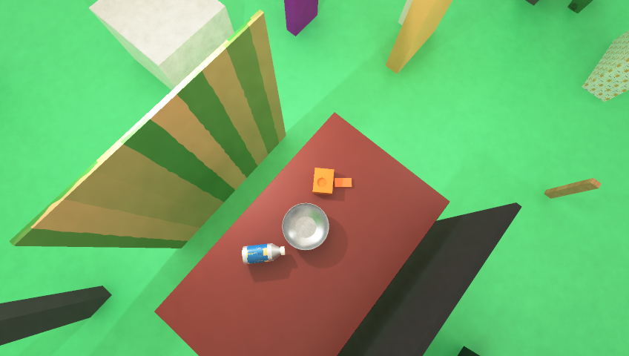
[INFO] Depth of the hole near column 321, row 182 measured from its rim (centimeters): 0.6
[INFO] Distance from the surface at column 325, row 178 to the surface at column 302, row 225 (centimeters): 19.7
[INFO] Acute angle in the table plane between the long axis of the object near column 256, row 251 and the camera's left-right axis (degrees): 7
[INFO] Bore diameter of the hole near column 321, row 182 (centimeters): 3.7
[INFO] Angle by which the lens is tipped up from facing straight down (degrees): 14
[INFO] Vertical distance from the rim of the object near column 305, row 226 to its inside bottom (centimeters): 4.9
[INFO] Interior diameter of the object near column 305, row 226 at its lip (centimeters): 16.6
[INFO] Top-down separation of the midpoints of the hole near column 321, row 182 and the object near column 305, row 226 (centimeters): 17.6
